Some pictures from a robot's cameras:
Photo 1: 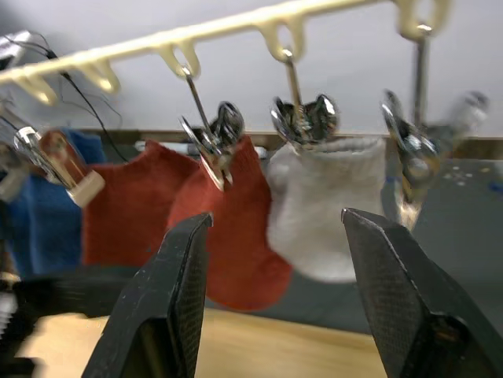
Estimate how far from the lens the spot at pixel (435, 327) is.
Maybe 5.9 centimeters.
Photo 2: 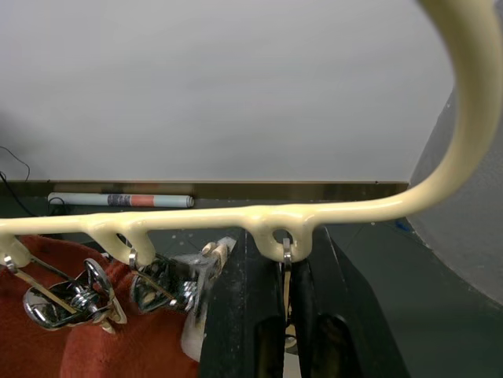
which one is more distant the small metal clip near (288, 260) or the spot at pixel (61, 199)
The spot at pixel (61, 199) lies farther out.
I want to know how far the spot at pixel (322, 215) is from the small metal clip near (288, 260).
Estimated: 1.3 centimeters.
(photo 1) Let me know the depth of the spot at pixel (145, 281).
Approximately 6.6 centimeters.
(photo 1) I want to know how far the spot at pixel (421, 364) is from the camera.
The camera is 6.3 centimeters from the spot at pixel (421, 364).
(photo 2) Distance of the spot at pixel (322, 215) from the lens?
I'd estimate 6.8 centimeters.
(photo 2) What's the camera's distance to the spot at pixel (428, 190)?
Close to 6.5 centimeters.
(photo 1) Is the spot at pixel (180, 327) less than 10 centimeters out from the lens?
yes
